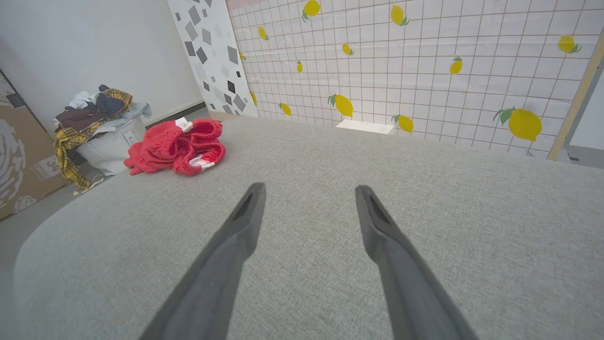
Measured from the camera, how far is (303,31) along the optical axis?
906mm

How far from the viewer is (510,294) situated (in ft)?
0.511

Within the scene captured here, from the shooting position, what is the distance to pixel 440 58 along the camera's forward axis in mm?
688

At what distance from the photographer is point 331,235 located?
223mm

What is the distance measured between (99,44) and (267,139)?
170.0 centimetres

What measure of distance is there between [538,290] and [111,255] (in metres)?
0.400

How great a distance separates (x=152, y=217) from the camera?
0.987 ft

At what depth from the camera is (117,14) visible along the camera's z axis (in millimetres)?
1425

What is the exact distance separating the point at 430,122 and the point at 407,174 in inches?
24.59

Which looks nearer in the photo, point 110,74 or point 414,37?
point 414,37

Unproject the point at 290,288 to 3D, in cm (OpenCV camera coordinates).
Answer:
(-0.9, 9.6, 18.8)

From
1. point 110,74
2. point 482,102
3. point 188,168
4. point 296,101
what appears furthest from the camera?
point 110,74

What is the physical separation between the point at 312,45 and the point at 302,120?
353 millimetres

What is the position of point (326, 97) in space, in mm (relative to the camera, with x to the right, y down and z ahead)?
(107, -310, 1011)

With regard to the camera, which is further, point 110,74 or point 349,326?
point 110,74

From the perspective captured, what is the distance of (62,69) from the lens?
129.8 cm

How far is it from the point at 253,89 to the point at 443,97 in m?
0.911

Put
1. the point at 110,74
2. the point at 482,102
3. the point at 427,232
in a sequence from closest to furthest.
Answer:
1. the point at 427,232
2. the point at 482,102
3. the point at 110,74

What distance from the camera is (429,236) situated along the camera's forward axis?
205 millimetres

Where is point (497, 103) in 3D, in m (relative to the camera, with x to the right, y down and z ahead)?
(0.562, -0.188, 0.657)

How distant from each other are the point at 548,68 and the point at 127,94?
170.0 cm

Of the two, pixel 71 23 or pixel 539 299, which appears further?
pixel 71 23

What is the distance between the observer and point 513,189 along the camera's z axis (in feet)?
0.781
